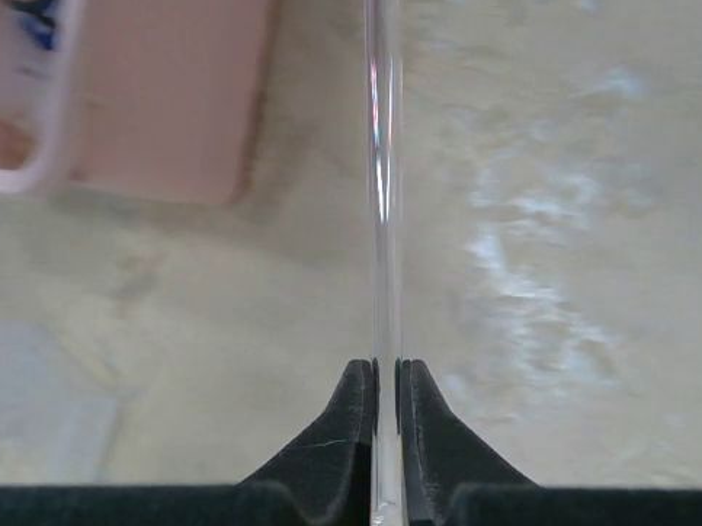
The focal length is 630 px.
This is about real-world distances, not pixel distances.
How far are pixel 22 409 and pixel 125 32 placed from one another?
37.2cm

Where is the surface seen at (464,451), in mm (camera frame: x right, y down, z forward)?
(16, 27, 87)

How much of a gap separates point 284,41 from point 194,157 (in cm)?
10.6

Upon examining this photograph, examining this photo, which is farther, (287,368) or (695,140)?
(287,368)

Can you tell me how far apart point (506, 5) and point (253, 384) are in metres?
0.267

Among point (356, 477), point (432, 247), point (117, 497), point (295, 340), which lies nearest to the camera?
point (117, 497)

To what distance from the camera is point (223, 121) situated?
40.0 cm

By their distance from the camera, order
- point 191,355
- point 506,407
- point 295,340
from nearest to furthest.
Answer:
point 506,407 < point 295,340 < point 191,355

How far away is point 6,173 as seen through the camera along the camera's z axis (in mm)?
317

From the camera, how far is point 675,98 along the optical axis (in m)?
0.283

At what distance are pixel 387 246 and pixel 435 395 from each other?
0.244m

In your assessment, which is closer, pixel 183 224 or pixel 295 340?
pixel 295 340

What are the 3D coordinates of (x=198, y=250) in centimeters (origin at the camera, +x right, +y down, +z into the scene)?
(-10.6, -0.8, 45.0)

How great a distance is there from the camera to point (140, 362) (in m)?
0.471

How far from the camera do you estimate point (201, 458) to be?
1.392 feet

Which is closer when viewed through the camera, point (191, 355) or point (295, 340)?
point (295, 340)

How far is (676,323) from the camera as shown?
0.269 meters

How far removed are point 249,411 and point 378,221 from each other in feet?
0.495

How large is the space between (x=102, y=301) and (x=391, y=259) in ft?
0.874

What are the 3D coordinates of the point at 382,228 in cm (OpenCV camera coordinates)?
(1.8, -1.9, 35.6)

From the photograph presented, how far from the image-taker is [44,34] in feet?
1.743

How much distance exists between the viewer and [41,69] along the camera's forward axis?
1.782ft

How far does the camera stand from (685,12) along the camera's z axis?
285 mm
